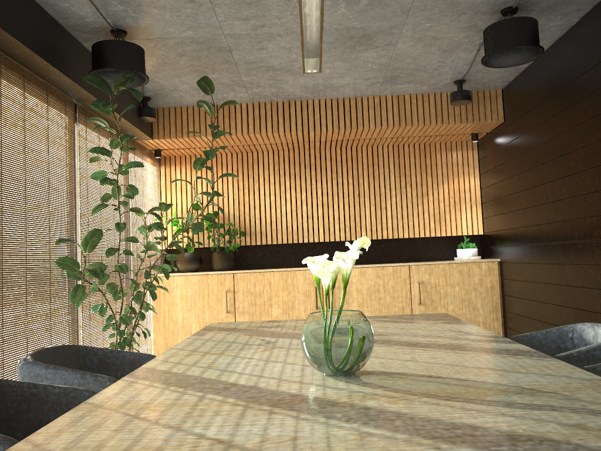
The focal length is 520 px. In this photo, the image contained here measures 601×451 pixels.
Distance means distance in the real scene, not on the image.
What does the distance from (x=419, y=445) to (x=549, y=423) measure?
1.26 ft

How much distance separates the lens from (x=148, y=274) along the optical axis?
5.32m

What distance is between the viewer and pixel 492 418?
1.43 metres

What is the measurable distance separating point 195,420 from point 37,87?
3.98 m

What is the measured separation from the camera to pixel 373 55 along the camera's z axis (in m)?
5.48

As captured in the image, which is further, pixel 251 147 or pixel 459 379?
pixel 251 147

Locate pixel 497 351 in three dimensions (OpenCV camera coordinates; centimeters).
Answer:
(90, 58, 238)

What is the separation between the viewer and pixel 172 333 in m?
7.27

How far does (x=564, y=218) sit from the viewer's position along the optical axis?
17.4ft

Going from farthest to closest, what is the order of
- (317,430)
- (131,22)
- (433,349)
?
(131,22)
(433,349)
(317,430)

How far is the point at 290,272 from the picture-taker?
7.28 meters

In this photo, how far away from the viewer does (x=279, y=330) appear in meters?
3.44

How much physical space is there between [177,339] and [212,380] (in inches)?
216

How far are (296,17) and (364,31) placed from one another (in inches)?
28.2

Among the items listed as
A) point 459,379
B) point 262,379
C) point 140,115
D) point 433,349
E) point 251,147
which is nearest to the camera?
point 459,379

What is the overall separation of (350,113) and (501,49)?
9.16 feet

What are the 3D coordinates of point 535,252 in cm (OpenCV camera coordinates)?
(273, 32, 604)

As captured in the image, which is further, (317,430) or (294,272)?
(294,272)

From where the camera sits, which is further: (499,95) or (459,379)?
(499,95)

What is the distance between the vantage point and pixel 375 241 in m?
8.08

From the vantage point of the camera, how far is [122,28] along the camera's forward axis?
4601mm

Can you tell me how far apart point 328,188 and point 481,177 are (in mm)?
2304

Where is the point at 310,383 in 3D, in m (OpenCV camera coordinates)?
(0.04, 0.59, 1.93)
